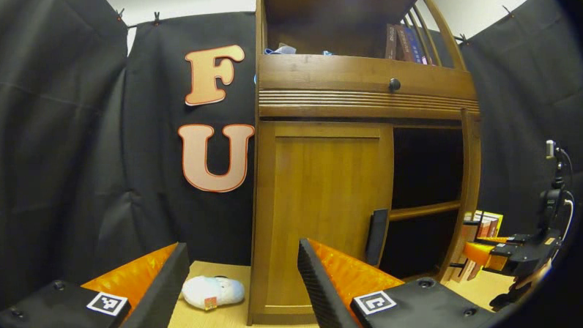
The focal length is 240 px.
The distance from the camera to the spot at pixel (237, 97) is 93.7 cm.
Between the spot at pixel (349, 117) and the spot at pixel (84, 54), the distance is 96.2 cm.
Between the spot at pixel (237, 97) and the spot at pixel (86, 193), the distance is 77.6 cm.
